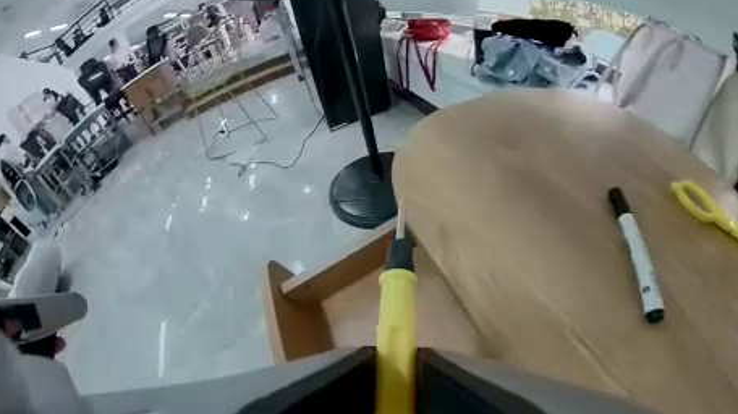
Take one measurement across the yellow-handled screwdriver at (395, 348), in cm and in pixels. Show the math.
Actual size ~ 1.9 cm
Edge pixels: (376, 348), (417, 350)
Size in the image = sqrt((417 - 376)**2 + (350 - 348)**2) = 41 px
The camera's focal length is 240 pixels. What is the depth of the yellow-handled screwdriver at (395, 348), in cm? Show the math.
Distance from the camera = focal length * actual size / size in the image = 240 * 1.9 / 41 = 11.1 cm
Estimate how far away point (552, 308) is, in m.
0.160
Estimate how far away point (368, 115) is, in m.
0.705
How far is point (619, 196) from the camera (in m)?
0.201
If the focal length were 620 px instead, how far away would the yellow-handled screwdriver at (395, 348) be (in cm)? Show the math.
Distance from the camera = focal length * actual size / size in the image = 620 * 1.9 / 41 = 28.7 cm
